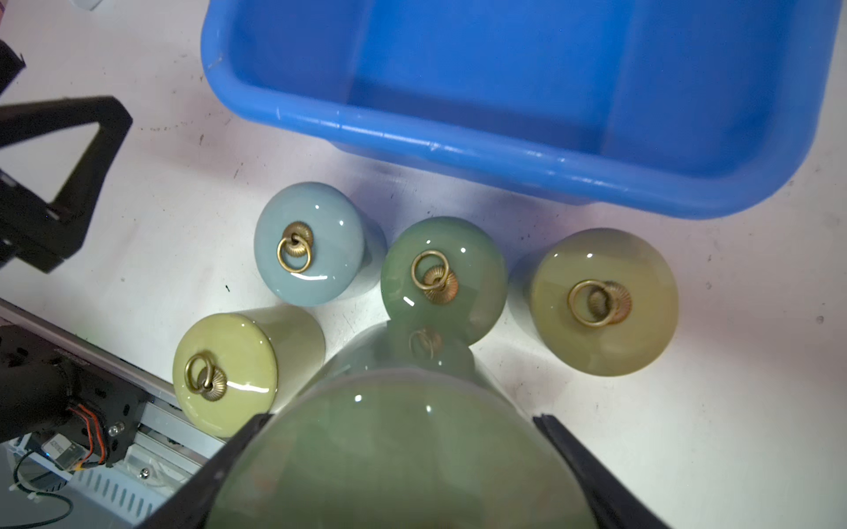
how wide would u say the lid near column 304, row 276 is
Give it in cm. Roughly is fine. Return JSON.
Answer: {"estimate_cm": 8}
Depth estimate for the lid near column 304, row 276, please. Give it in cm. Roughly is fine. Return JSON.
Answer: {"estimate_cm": 20}
